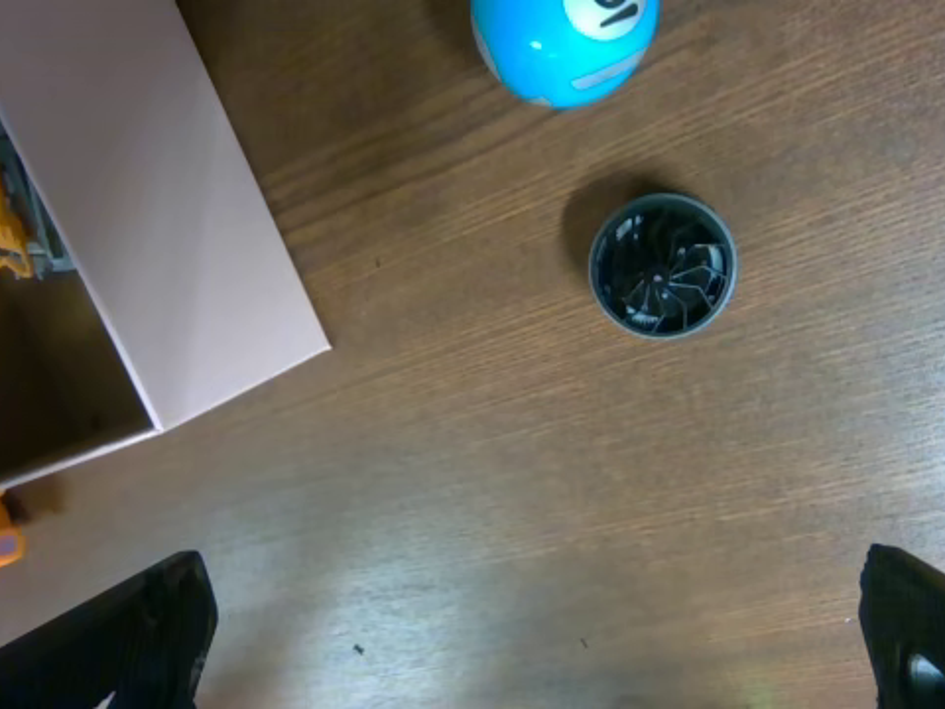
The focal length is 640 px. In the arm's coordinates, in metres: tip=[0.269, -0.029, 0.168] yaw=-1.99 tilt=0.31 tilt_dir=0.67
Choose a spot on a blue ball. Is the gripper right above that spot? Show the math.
Blue ball: at (562, 48)
Spot straight below the gripper: (636, 328)
Offset right in the image ≈ -0.024 m
Offset up in the image ≈ 0.093 m
Image right, in the arm's axes = (cos(yaw), sin(yaw)) = (cos(-1.99), sin(-1.99)) = (-0.407, -0.913)
Image up, in the arm's axes = (-sin(yaw), cos(yaw)) = (0.913, -0.407)
Move = offset right × image right + offset up × image up = -0.024 × (-0.407, -0.913) + 0.093 × (0.913, -0.407) = (0.095, -0.016) m
Goal = tip + move = (0.269, -0.029) + (0.095, -0.016) = (0.364, -0.045) m
Length of the move = √(0.095² + (-0.016)²) = 0.096 m
Lined up (within 0.02 m)? 0.096 ≥ 0.02, so no
